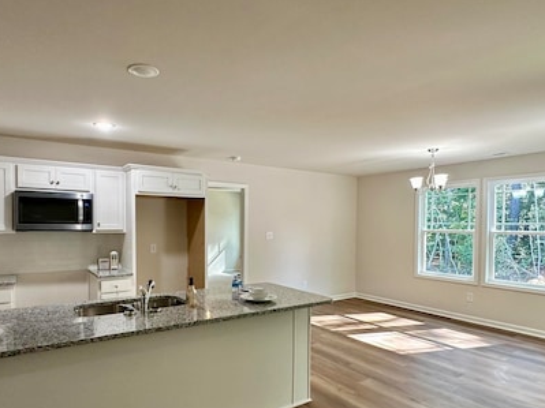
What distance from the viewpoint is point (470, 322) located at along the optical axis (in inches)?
217

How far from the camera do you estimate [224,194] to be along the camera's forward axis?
7444 mm

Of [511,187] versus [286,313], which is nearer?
[286,313]

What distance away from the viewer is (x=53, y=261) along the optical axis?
4078 mm

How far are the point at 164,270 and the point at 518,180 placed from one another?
4.96 m

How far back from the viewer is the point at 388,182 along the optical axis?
6.84 m

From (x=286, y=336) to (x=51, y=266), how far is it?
294 centimetres

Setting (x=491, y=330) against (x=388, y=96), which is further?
(x=491, y=330)

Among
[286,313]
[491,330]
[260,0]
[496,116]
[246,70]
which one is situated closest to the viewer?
[260,0]

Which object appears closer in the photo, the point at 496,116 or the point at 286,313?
the point at 286,313

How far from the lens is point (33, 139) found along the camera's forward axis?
13.2ft

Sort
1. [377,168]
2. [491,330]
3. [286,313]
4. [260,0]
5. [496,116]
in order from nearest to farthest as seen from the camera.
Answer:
[260,0] → [286,313] → [496,116] → [491,330] → [377,168]

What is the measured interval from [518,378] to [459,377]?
0.54 m

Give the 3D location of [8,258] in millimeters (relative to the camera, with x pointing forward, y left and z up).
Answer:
(3814, 2902, -603)

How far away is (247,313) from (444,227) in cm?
465

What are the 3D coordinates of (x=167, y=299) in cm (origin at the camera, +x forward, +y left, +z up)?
(292, 87, -79)

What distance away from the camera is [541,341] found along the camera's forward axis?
15.6 feet

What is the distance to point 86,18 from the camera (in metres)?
1.74

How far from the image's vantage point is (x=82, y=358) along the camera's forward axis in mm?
1923

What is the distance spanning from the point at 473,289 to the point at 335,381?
329 centimetres

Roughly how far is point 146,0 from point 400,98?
6.55 feet

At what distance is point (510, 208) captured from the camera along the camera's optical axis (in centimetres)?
543

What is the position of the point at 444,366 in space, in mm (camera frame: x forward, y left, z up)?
(3761, -1706, -1643)
